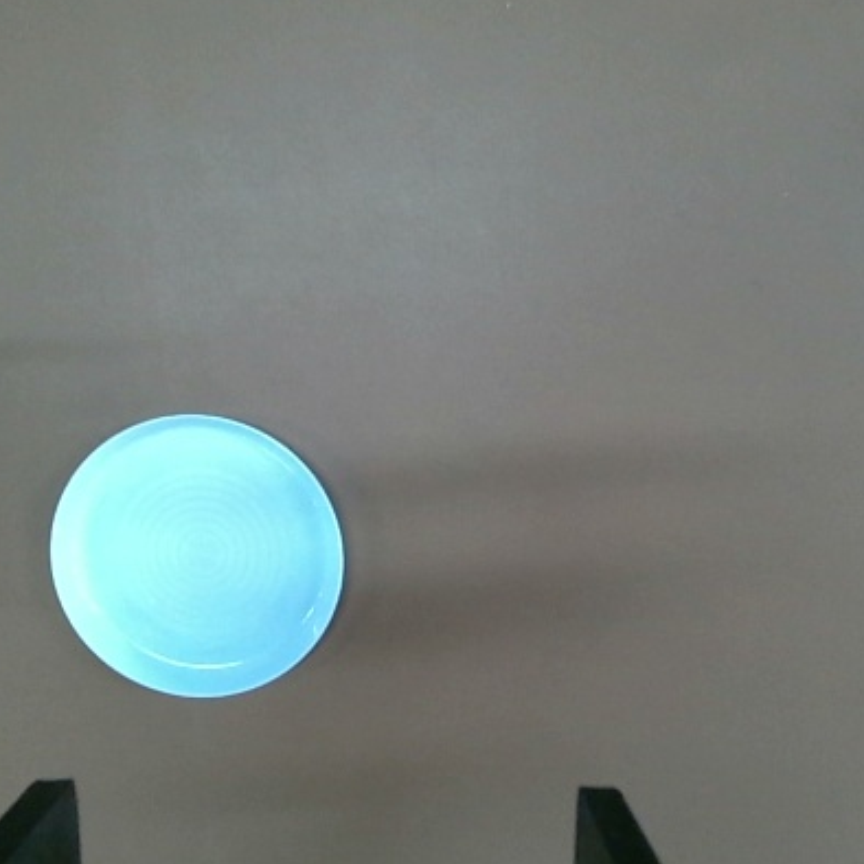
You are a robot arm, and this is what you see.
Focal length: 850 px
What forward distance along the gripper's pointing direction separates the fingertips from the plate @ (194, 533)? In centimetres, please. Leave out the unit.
38.5
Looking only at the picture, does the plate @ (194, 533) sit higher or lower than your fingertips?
higher
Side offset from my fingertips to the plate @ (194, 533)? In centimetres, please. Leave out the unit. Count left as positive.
11.2
